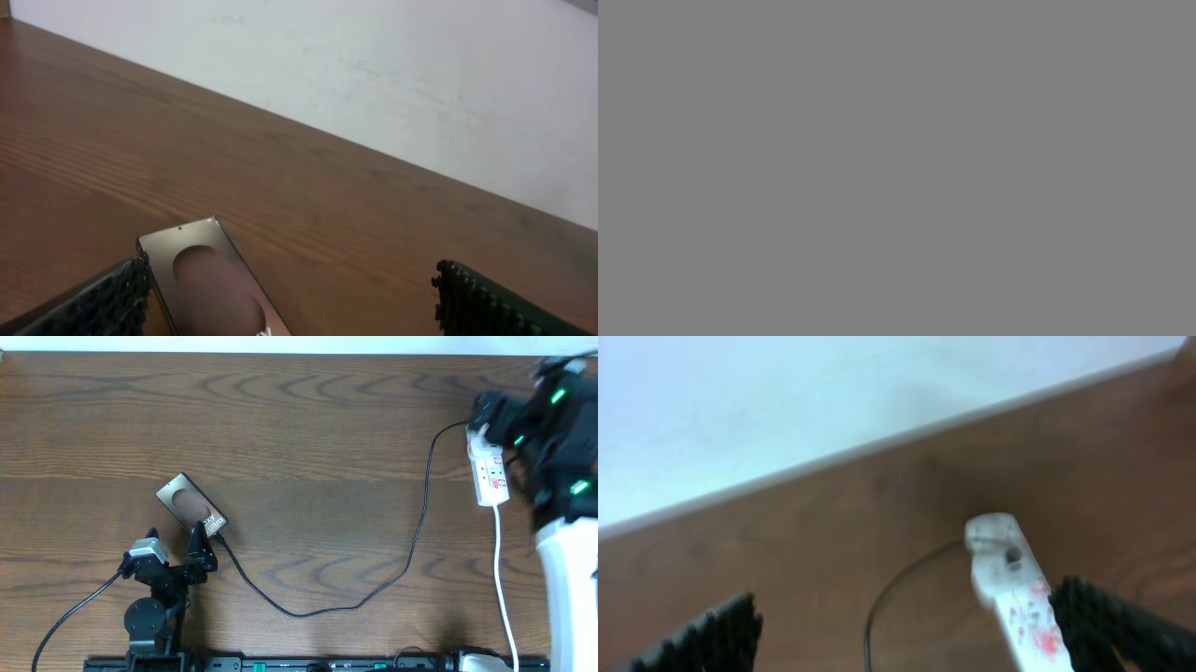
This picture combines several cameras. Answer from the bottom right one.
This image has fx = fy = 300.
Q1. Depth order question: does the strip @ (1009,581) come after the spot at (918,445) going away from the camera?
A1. No.

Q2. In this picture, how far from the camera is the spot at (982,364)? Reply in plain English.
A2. Somewhere near 45.6 centimeters.

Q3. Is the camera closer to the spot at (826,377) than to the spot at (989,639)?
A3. No.

